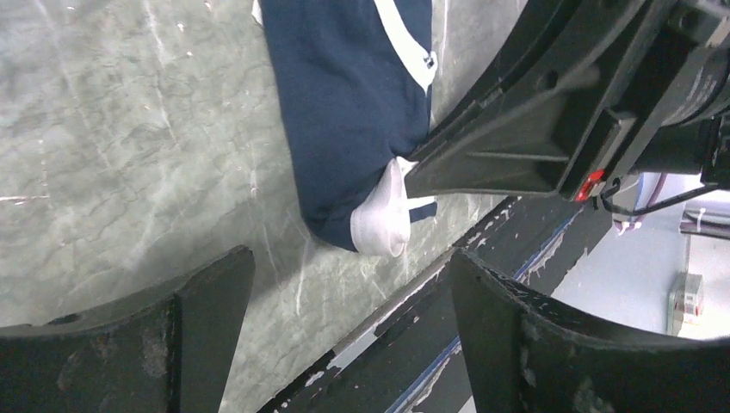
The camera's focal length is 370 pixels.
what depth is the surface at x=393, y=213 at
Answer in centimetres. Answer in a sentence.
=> Its depth is about 17.0 cm.
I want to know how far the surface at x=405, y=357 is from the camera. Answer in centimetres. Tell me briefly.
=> Around 23.2 cm.
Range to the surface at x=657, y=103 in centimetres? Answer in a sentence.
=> It's 14.8 cm away.
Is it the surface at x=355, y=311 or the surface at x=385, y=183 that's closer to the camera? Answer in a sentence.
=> The surface at x=385, y=183 is closer.
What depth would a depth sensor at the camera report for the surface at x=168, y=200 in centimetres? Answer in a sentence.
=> It's roughly 13.8 cm from the lens.
